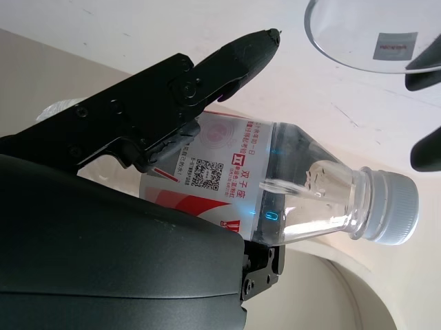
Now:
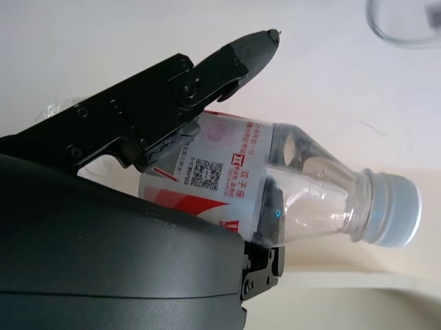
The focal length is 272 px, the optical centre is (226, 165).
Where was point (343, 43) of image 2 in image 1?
[331, 27]
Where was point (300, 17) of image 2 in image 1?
out of view
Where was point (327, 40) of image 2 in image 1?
[316, 19]
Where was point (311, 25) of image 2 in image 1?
out of view
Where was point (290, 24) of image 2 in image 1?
out of view
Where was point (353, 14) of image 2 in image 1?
out of view
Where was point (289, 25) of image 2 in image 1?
out of view
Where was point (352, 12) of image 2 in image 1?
out of view
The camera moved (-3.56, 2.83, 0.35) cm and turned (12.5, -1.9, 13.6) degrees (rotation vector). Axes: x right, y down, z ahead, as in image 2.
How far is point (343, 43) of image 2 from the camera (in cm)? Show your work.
Same point in image 1: (331, 27)
Lens distortion: small
Corrected for the turn = (331, 27) rotated by (-12.5, 1.9, -13.6) degrees = (305, 74)
Shift in x = 305 - 343 = -38 px
Pixels from centre = 305 - 226 = 79 px
Depth = (focal length · move right - pixels from centre · move ahead) / shift = (272 · (-3.56) - 79 · 0.35) / (-38) = (-968.32 - 27.65) / (-38) = -995.97 / (-38) = 26.2 cm
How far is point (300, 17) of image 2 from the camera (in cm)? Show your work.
Same point in image 1: out of view, so can't triangulate
Depth ≈ 23.8 cm
